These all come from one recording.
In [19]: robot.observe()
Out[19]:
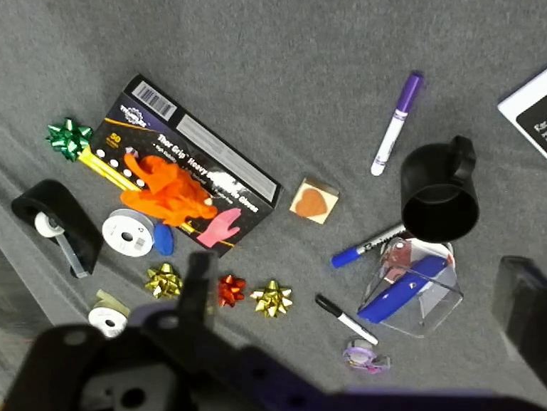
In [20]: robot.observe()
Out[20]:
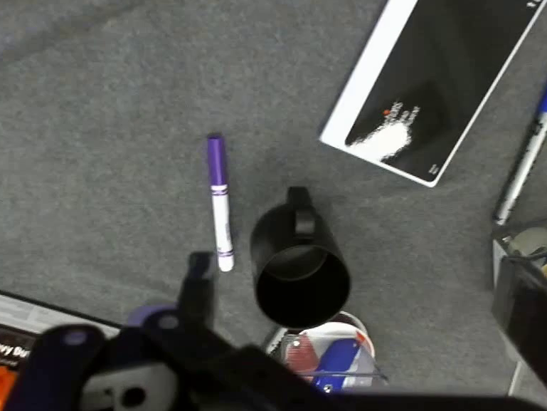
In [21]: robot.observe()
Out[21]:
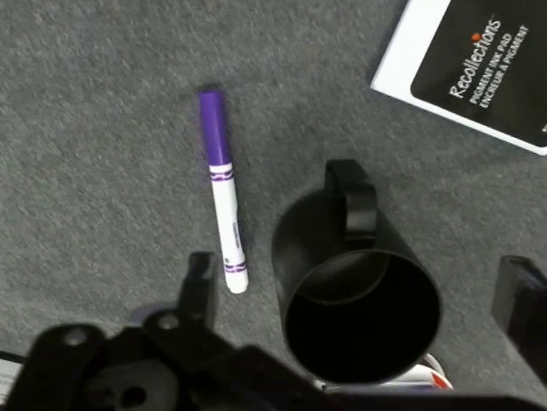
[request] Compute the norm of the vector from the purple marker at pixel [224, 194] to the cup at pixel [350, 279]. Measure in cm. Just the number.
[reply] 9.9
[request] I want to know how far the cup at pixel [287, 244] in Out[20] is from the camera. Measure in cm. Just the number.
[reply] 44.0
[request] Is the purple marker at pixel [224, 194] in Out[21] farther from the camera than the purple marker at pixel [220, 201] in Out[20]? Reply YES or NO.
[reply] NO
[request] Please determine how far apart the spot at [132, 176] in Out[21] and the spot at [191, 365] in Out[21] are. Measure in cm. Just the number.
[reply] 26.4
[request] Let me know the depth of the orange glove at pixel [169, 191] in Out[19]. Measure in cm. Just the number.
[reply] 66.0
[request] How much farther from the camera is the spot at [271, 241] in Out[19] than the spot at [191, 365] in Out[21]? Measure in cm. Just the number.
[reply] 71.7
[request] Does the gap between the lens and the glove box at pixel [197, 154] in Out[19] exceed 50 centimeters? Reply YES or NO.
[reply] YES
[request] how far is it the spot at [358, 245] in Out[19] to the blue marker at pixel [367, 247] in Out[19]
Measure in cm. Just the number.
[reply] 1.9
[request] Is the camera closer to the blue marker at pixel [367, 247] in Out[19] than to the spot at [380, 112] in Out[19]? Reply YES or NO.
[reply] NO
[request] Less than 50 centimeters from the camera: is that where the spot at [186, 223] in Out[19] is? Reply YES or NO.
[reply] NO
